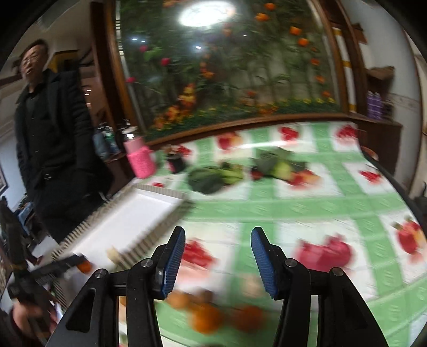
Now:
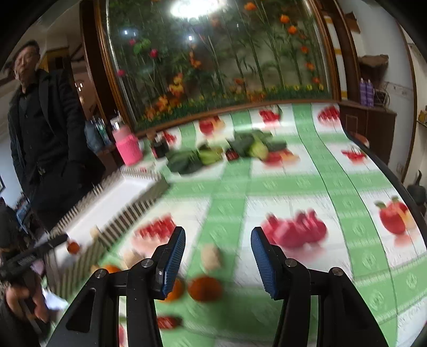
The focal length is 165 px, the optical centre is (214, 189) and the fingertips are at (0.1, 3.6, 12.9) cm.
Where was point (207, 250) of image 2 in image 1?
[247, 278]
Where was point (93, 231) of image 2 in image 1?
[111, 253]
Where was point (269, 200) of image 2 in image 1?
[297, 224]
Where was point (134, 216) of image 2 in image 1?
[156, 238]
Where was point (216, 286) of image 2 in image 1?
[263, 316]
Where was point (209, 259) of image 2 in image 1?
[252, 288]
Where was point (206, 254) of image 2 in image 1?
[247, 283]
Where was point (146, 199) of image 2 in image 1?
[168, 218]
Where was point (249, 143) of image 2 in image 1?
[273, 162]
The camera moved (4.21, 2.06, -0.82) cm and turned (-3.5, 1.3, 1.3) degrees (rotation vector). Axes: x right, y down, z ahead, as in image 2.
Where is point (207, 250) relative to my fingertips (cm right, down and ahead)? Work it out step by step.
Match in image 1: (247, 278)
Lens distortion: too large to triangulate
Estimated depth ≈ 16.9 cm
Right of the camera ≈ -0.8 cm
Down from the camera ≈ 6.5 cm
Offset = (right, down, depth) − fingertips = (-0.8, 6.5, 16.9) − (0.1, 3.6, 12.9) = (-0.9, 2.9, 4.0) cm
Would the fingertips close on that exact spot? no
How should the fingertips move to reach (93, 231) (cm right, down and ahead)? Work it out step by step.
Match in image 1: (111, 253)
Lens distortion: too large to triangulate
Estimated depth ≈ 24.1 cm
Right of the camera ≈ -22.7 cm
Down from the camera ≈ 7.9 cm
Offset = (right, down, depth) − fingertips = (-22.7, 7.9, 24.1) − (0.1, 3.6, 12.9) = (-22.8, 4.3, 11.2) cm
Would the fingertips close on that exact spot? no
